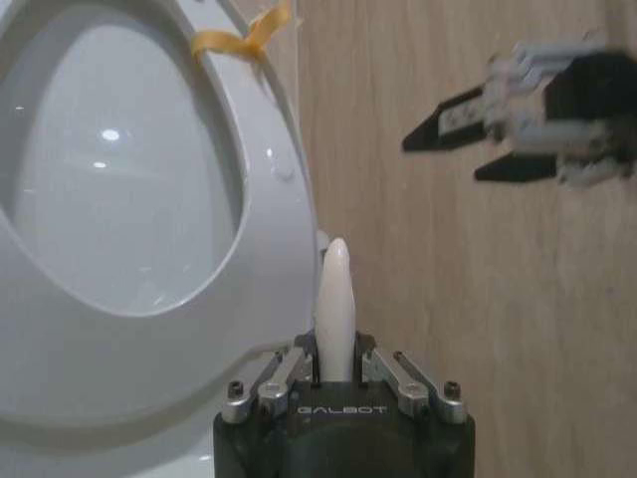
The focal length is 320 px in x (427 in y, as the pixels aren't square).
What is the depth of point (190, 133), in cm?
38.7
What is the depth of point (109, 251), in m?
0.304
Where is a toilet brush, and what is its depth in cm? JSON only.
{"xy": [334, 310], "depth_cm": 17.8}
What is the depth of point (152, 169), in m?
0.349
